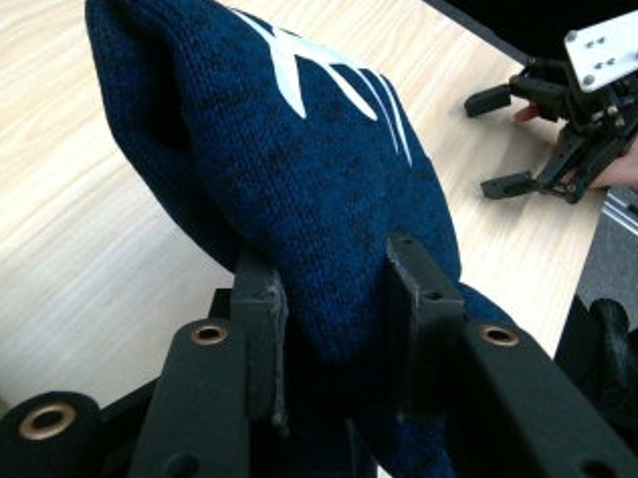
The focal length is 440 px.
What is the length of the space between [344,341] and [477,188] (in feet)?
1.161

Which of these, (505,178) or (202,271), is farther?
(505,178)

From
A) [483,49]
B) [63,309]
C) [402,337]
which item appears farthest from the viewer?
[483,49]

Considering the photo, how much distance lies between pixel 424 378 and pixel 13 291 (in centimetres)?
28.1

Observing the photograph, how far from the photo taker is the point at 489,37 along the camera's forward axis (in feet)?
4.481

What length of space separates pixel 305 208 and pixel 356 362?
0.033 meters

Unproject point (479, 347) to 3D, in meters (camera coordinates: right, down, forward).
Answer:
(0.025, 0.017, 0.071)

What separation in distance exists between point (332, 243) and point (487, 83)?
453mm

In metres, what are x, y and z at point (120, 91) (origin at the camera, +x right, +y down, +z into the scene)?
(-0.041, -0.031, 0.088)

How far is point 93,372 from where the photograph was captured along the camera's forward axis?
258mm

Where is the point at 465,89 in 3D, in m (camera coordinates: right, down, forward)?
(0.150, -0.154, 0.461)

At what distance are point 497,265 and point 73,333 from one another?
32.5 cm

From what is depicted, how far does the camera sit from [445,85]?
1.493ft

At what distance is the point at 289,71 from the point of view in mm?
106

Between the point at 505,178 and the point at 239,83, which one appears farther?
the point at 505,178

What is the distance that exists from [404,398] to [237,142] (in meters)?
0.059

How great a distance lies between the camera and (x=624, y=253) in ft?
4.468

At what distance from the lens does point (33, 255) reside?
27.6cm

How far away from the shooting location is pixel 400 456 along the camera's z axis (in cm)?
9.5

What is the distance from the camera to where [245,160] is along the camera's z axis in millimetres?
85

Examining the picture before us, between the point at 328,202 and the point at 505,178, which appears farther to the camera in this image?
the point at 505,178

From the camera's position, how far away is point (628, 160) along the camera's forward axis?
379 millimetres

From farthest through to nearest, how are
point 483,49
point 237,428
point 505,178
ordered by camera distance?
point 483,49 > point 505,178 > point 237,428
